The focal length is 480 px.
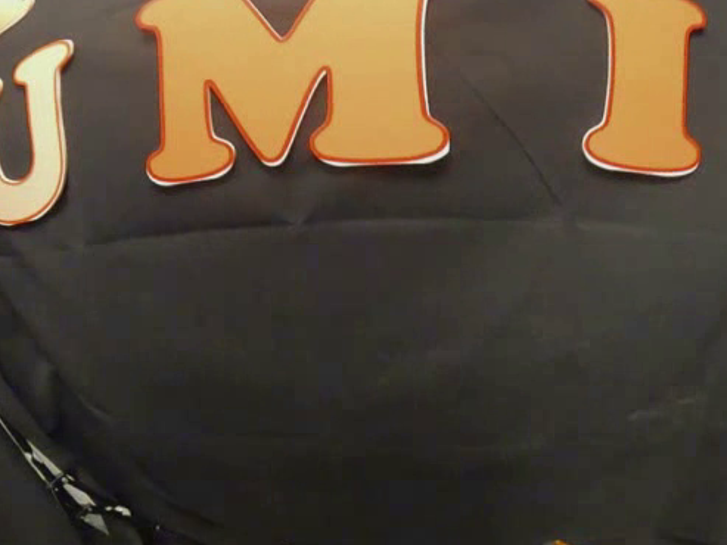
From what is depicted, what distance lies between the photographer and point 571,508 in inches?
27.56

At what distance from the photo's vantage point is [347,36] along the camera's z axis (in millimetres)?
540

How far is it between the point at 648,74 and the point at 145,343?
2.805ft

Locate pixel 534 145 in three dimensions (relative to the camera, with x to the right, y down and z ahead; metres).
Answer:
(0.199, -0.187, 0.549)

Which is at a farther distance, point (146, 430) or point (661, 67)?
point (146, 430)

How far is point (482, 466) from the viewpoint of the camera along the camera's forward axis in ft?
2.27

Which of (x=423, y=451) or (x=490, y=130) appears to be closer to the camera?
(x=490, y=130)

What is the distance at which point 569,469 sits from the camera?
67.3cm

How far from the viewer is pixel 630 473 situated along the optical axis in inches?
26.00

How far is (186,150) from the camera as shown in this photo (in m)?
0.61

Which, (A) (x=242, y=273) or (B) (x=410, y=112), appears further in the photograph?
(A) (x=242, y=273)

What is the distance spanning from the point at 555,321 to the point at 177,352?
0.57 m

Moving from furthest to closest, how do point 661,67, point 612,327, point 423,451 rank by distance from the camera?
point 423,451
point 612,327
point 661,67

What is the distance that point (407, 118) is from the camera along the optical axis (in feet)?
1.85

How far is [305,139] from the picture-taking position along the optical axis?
58.9 centimetres

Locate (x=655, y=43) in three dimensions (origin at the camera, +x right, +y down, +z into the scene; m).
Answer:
(0.348, -0.370, 0.475)

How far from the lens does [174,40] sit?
56.1 cm

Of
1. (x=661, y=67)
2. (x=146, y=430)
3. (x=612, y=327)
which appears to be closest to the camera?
(x=661, y=67)

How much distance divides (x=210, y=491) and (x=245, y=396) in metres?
0.32

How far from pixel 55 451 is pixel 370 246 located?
3.042ft

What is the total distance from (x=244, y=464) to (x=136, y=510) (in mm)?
491

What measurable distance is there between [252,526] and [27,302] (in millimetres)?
696

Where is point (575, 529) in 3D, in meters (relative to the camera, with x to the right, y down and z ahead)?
(0.394, 0.539, 0.715)
